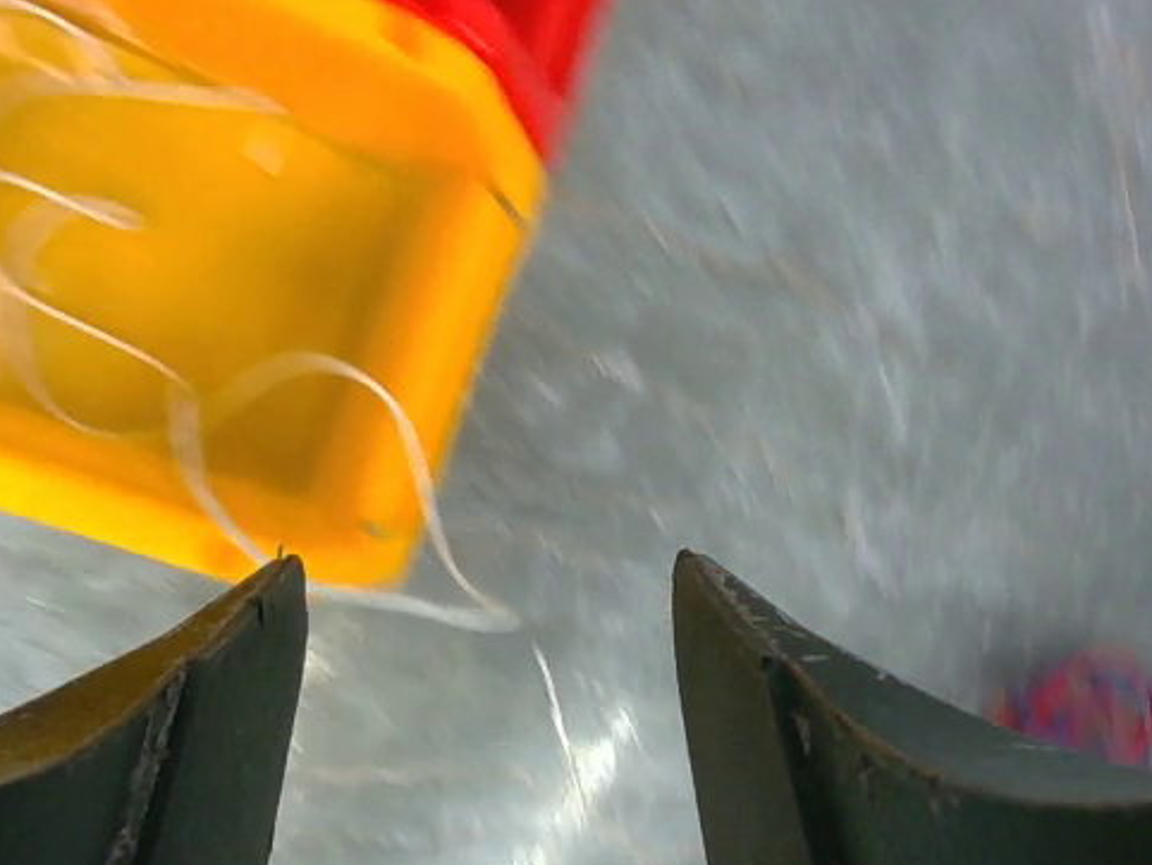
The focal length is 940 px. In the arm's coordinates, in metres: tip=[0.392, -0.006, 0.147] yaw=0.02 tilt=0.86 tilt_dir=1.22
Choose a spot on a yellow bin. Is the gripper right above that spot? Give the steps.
Yellow bin: at (80, 158)
Spot straight below the gripper: (333, 506)
Offset right in the picture ~ -0.058 m
Offset up in the picture ~ 0.090 m
Picture right, in the arm's axes = (cos(yaw), sin(yaw)) = (cos(0.02), sin(0.02)) = (1.000, 0.020)
Picture up, in the arm's axes = (-sin(yaw), cos(yaw)) = (-0.020, 1.000)
Move = offset right * picture right + offset up * picture up = -0.058 * (1.000, 0.020) + 0.090 * (-0.020, 1.000) = (-0.060, 0.089) m
Target = tip + move = (0.392, -0.006) + (-0.060, 0.089) = (0.332, 0.083) m
Distance to move = sqrt((-0.060)**2 + 0.089**2) = 0.107 m
Lined up (within 0.02 m)? 0.107 >= 0.02, so no
